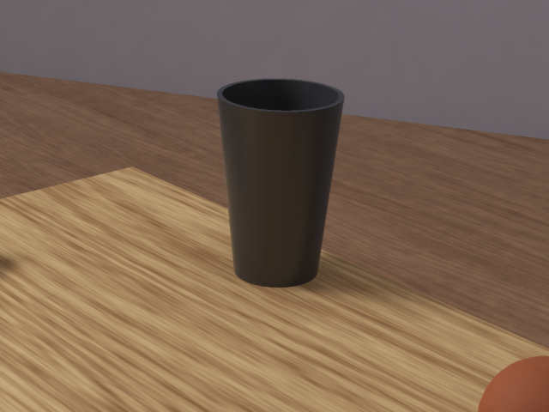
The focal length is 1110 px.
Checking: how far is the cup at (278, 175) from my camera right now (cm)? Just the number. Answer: 61.7
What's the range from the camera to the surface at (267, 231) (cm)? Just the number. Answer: 63.3
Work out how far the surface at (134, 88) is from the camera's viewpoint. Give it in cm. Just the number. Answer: 450.7
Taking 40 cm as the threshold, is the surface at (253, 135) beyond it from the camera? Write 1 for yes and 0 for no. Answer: 1
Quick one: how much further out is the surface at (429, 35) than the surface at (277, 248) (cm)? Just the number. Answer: 338.5
